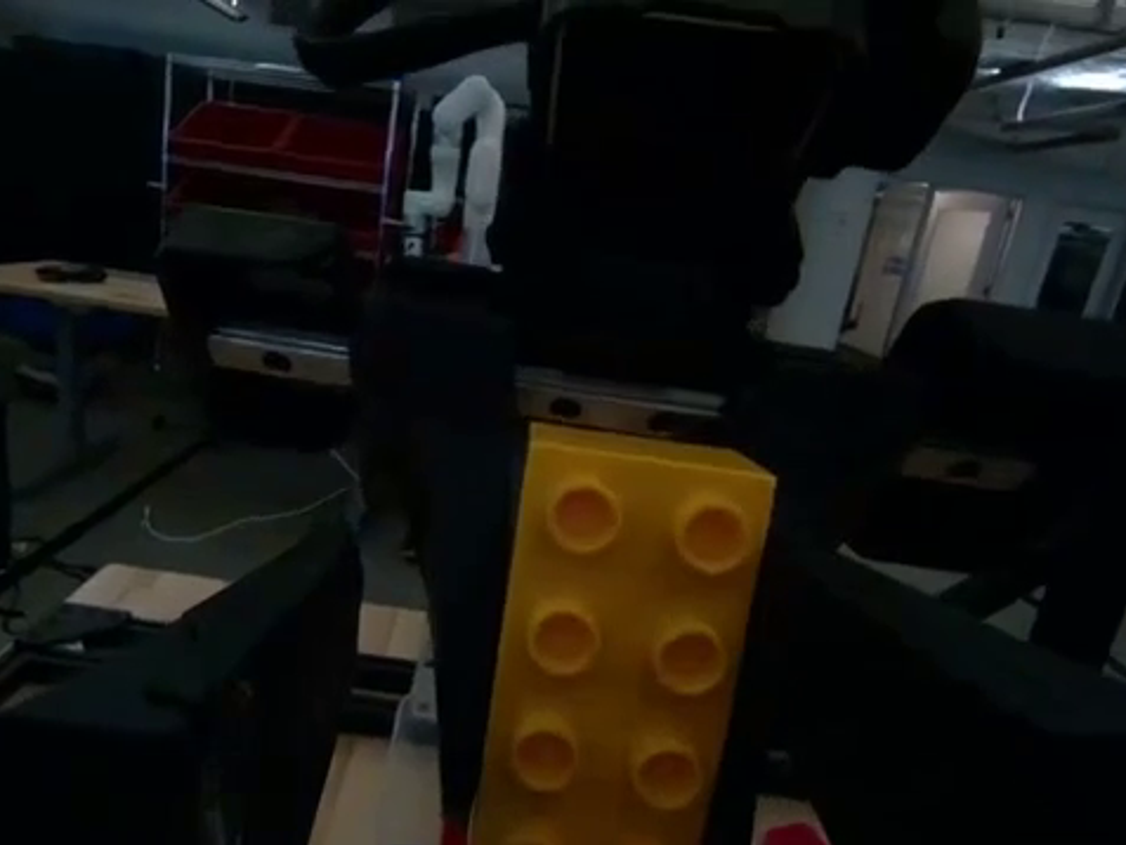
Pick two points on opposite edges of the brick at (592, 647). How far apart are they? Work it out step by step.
Actual span ≈ 2.9 cm
Edges: (501, 634), (735, 668)
Span in pixels = sqrt((735 - 501)^2 + (668 - 634)^2) = 236 px
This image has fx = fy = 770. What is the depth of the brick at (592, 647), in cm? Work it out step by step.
Distance from the camera = focal length * actual span / span in pixels = 770 * 2.9 / 236 = 9.5 cm
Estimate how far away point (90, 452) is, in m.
3.075
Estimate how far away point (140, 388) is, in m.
3.727
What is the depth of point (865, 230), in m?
3.579
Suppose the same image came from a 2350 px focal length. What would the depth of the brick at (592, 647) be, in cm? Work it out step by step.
Distance from the camera = focal length * actual span / span in pixels = 2350 * 2.9 / 236 = 28.9 cm
